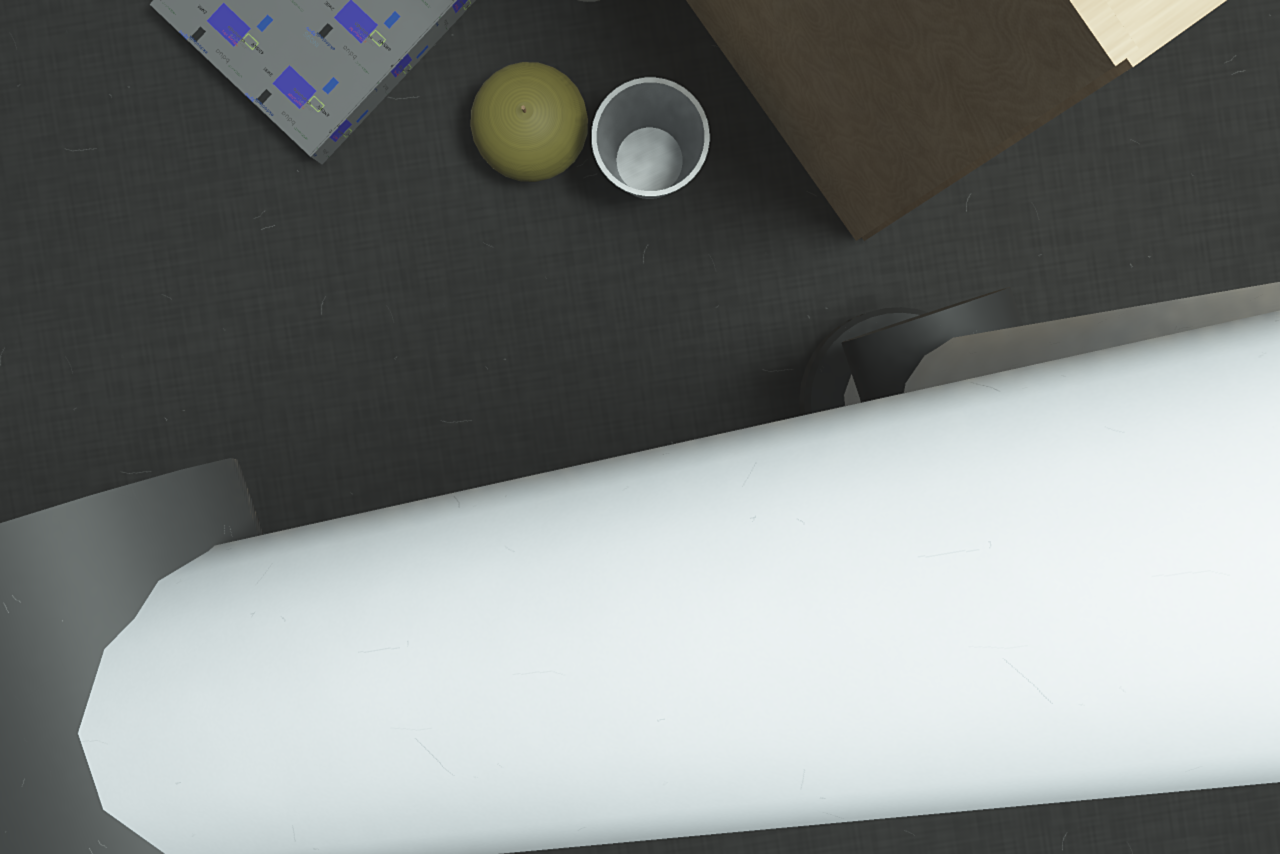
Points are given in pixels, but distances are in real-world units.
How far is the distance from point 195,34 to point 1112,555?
2.702 ft

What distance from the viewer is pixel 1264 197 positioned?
2.960ft

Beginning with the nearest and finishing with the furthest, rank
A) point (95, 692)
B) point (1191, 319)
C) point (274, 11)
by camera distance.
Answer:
point (95, 692) < point (1191, 319) < point (274, 11)

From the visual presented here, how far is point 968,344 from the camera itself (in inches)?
24.00

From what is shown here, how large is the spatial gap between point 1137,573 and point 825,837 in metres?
0.782

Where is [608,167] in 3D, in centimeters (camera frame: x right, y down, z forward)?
(-2.0, -16.9, 83.4)

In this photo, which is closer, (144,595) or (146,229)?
(144,595)

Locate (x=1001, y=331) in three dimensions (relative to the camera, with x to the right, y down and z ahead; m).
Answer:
(0.164, -0.043, 0.582)

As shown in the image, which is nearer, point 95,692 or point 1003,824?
point 95,692

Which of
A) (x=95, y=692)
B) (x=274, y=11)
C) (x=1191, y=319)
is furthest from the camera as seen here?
(x=274, y=11)

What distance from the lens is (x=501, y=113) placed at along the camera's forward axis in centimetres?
83.1

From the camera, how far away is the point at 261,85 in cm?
86.8

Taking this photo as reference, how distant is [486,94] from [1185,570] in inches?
28.31

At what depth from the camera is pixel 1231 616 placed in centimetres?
18.3

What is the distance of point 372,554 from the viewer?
254mm

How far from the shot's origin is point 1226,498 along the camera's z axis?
184 millimetres

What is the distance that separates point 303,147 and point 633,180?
8.89 inches

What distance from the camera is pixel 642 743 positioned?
0.721ft

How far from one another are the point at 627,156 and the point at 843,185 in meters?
0.158

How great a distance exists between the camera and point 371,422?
0.908 m

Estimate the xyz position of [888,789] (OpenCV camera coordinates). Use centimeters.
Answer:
(4.1, 6.0, 21.3)

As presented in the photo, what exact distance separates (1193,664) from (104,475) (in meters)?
0.857

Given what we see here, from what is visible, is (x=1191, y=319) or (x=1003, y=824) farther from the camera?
(x=1003, y=824)
